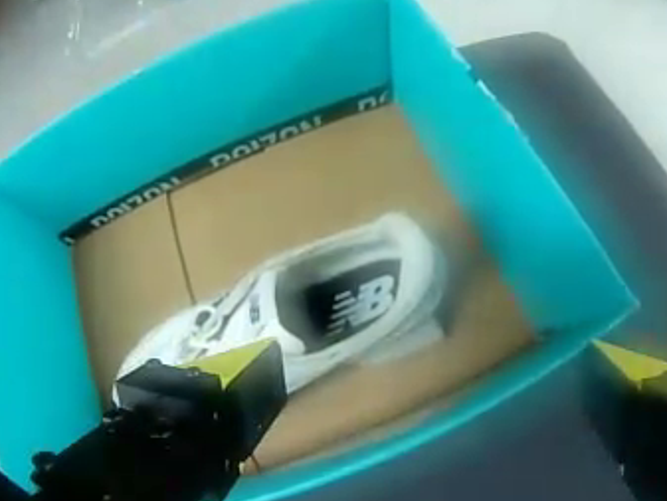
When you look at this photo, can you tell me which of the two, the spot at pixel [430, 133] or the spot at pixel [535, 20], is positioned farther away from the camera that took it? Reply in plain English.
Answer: From the camera's viewpoint, the farther of the spot at pixel [430, 133] and the spot at pixel [535, 20] is the spot at pixel [535, 20].
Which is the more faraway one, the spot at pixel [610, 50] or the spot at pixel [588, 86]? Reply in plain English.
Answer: Between the spot at pixel [610, 50] and the spot at pixel [588, 86], the object deeper in the scene is the spot at pixel [610, 50].
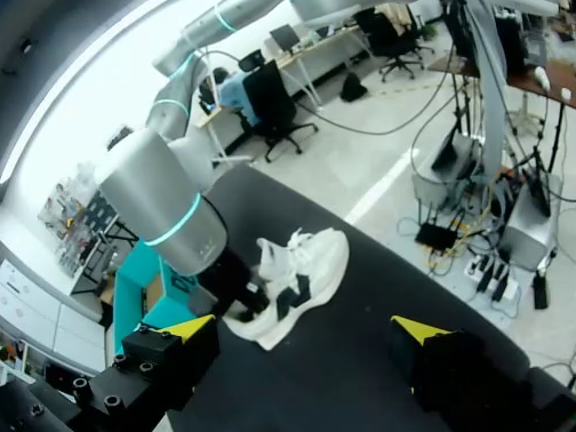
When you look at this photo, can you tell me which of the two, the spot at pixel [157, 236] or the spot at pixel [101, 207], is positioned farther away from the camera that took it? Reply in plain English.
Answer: From the camera's viewpoint, the farther of the spot at pixel [157, 236] and the spot at pixel [101, 207] is the spot at pixel [101, 207].
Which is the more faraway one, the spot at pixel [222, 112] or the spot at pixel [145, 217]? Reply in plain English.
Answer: Between the spot at pixel [222, 112] and the spot at pixel [145, 217], the object deeper in the scene is the spot at pixel [222, 112].
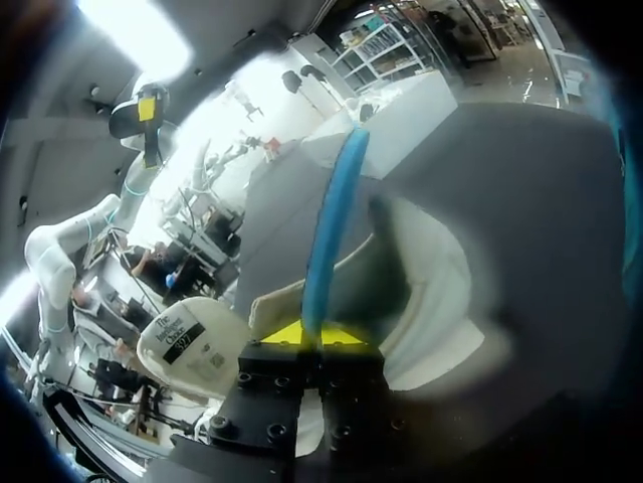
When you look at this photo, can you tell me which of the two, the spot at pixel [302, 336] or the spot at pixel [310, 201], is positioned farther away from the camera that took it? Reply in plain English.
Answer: From the camera's viewpoint, the farther of the spot at pixel [302, 336] and the spot at pixel [310, 201] is the spot at pixel [310, 201].
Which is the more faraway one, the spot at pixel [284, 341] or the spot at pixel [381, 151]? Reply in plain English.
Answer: Between the spot at pixel [284, 341] and the spot at pixel [381, 151], the object deeper in the scene is the spot at pixel [381, 151].
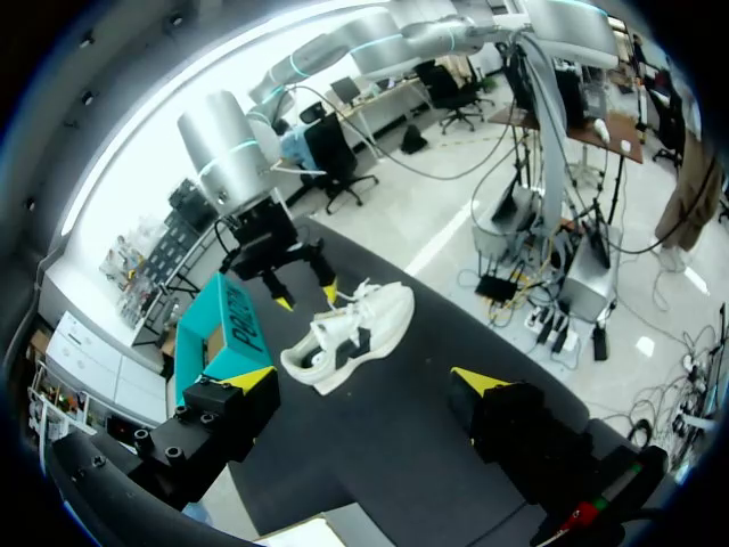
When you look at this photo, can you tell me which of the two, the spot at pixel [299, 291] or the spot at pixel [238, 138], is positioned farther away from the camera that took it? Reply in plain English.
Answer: From the camera's viewpoint, the farther of the spot at pixel [299, 291] and the spot at pixel [238, 138] is the spot at pixel [299, 291].
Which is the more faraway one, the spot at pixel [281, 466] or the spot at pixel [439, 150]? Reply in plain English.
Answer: Between the spot at pixel [281, 466] and the spot at pixel [439, 150], the object deeper in the scene is the spot at pixel [439, 150].
